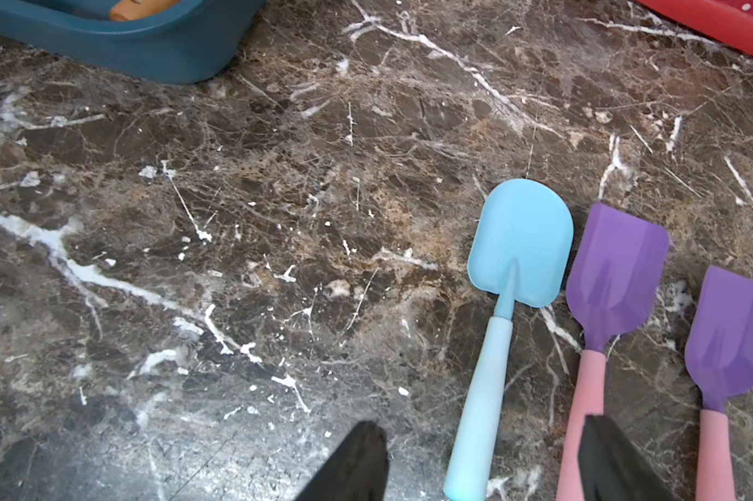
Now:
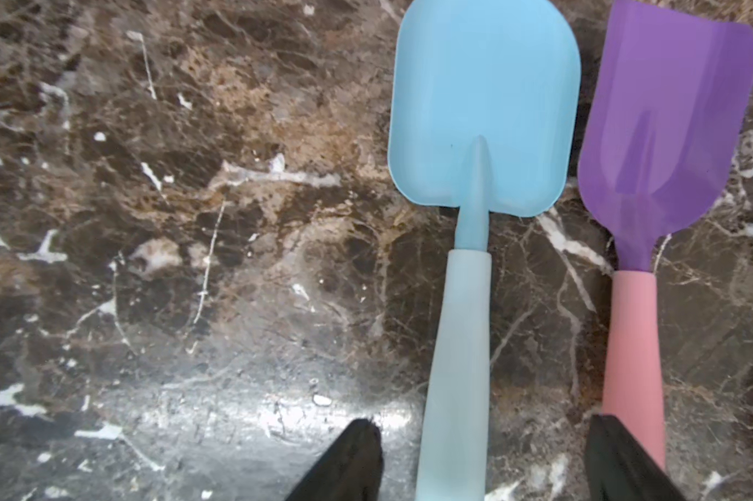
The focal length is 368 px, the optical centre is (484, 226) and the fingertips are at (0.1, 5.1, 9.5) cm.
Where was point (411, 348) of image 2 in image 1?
[458, 372]
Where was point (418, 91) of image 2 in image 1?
[489, 231]
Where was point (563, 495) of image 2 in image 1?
[535, 495]
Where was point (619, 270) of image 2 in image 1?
[585, 349]
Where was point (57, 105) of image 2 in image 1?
[313, 205]
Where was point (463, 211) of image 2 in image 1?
[501, 297]
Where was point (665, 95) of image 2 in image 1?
[618, 254]
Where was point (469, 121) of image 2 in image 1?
[511, 250]
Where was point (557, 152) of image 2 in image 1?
[555, 275]
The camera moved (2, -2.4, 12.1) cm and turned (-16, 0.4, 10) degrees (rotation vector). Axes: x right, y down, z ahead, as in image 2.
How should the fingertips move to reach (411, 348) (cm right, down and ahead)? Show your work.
Match in image 1: (458, 372)
Lens distortion: small, but non-square pixels can throw off triangulation
Depth by eye ≈ 15.0 cm
Right of the camera ≈ -3.0 cm
Down from the camera ≈ 4.6 cm
From the fingertips = (right, down, depth) − fingertips = (-3.0, 4.6, 15.0) − (0.1, 5.1, 9.5) = (-3.1, -0.5, 5.5) cm
Between the fingers? no
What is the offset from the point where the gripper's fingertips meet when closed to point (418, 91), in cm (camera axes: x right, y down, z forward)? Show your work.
Match in image 1: (489, 231)
Lens distortion: small
Corrected for the turn = (489, 231) rotated by (16, -0.4, -10) degrees = (478, 126)
Disparity in x = 478 − 418 = 60 px
Pixels from centre = 478 − 484 = -6 px
Depth = (focal length × move right − pixels from centre × move ahead) / disparity = (368 × 2 − (-6) × 12.1) / 60 = (736 − (-72.6)) / 60 = 808.6 / 60 = 13.5 cm
Right of the camera ≈ -2.4 cm
Down from the camera ≈ -4.7 cm
From the fingertips = (right, down, depth) − fingertips = (-2.4, -4.7, 13.5) − (0.1, 5.1, 9.5) = (-2.5, -9.8, 4.0) cm
Between the fingers? no
